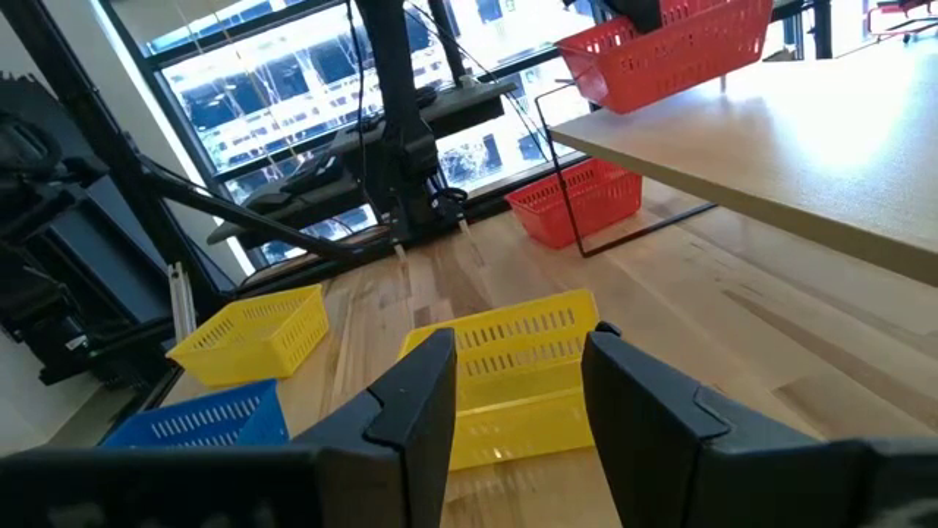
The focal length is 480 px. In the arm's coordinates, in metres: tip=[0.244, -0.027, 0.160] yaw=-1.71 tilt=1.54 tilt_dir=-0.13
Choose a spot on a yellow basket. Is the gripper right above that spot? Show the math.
Yellow basket: at (513, 368)
Going straight down, the gripper lands: below the picture
Gap right in the picture: about -0.033 m
Gap up in the picture: about 0.237 m
Picture right, in the arm's axes = (cos(yaw), sin(yaw)) = (cos(-1.71), sin(-1.71)) = (-0.139, -0.990)
Picture up, in the arm's axes = (-sin(yaw), cos(yaw)) = (0.990, -0.139)
Move = gap right * picture right + gap up * picture up = -0.033 * (-0.139, -0.990) + 0.237 * (0.990, -0.139) = (0.239, 0.000) m
Target = tip + move = (0.244, -0.027) + (0.239, 0.000) = (0.483, -0.027) m
Distance to move = sqrt(0.239^2 + 0.000^2) = 0.239 m
Lined up (within 0.02 m)? 0.239 >= 0.02, so no
